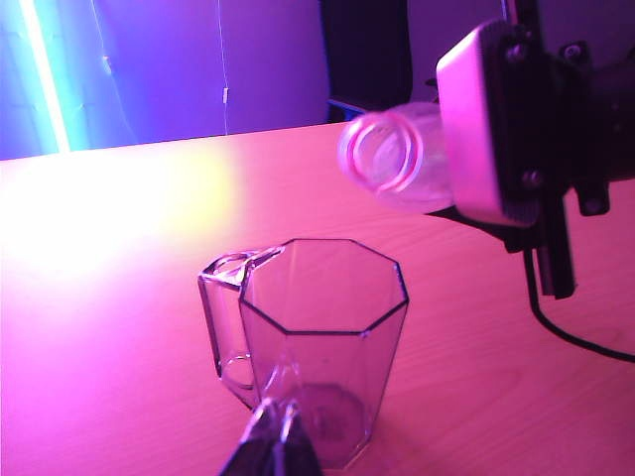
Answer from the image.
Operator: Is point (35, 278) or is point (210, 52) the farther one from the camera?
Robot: point (210, 52)
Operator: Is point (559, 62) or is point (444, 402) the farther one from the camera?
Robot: point (444, 402)
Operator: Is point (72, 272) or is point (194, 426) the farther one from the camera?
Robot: point (72, 272)
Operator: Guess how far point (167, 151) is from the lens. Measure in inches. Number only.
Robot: 26.3
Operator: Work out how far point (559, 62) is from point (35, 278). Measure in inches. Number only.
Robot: 16.4
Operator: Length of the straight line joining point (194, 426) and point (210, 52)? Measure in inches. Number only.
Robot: 72.2
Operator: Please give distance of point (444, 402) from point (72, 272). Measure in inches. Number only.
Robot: 12.8
